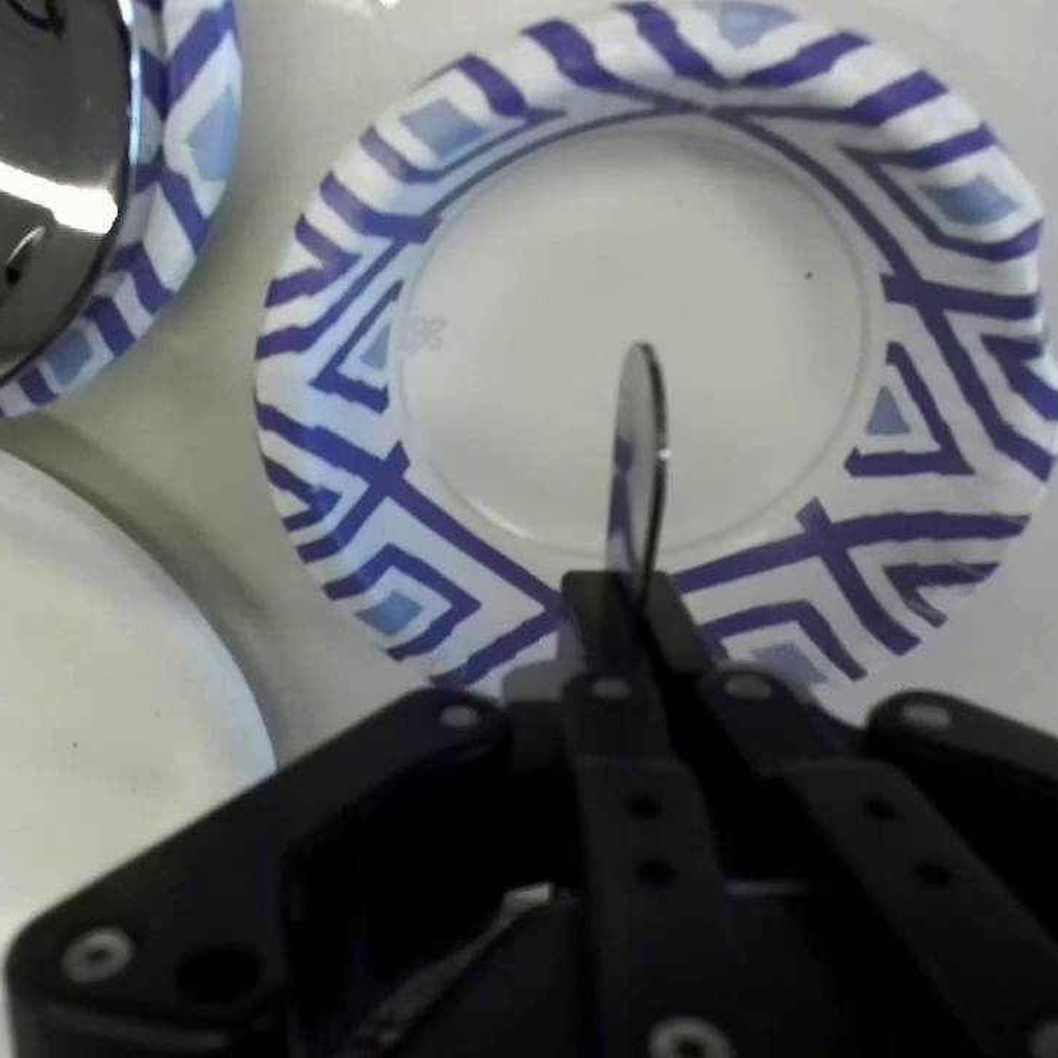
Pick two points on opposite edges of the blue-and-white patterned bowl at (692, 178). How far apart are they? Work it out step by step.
Physical span ≈ 14.2 cm
Edge pixels: (257, 355), (1045, 334)
Span in pixels = √((1045 - 257)² + (355 - 334)²) = 788 px
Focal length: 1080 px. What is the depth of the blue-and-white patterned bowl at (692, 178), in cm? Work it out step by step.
Distance = focal length × physical span / span in pixels = 1080 × 14.2 / 788 = 19.5 cm
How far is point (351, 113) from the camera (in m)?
0.212
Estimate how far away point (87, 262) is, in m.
0.180
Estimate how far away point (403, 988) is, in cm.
11.3
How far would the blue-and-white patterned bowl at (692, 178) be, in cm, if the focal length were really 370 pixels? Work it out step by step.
Distance = focal length × physical span / span in pixels = 370 × 14.2 / 788 = 6.7 cm
